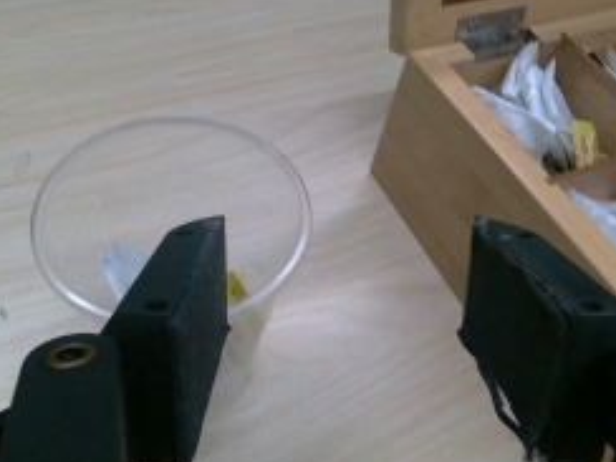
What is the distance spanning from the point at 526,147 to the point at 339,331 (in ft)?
0.345

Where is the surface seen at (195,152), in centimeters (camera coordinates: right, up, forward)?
(-3.4, 2.4, 16.7)

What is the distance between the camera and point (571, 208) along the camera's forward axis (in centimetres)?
18.8

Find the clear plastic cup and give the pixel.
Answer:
[170, 225]

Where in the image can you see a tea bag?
[124, 271]

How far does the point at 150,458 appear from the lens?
0.250 feet

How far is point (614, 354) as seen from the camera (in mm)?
73

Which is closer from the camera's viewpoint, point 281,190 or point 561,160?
point 281,190

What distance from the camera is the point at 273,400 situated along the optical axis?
21.2 cm

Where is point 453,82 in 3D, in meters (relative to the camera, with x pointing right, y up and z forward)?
(0.059, 0.060, 0.223)

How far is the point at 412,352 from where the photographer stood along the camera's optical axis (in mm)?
231

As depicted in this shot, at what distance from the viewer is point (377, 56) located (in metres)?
0.353

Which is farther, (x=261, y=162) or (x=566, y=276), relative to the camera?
(x=261, y=162)

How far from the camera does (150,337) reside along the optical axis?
7.2 cm

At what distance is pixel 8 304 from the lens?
0.223 m

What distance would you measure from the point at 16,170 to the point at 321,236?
0.152 meters

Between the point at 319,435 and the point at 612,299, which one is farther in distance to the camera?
the point at 319,435

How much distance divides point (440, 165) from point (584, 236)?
0.229ft

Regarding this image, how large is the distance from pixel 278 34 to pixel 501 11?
0.156m
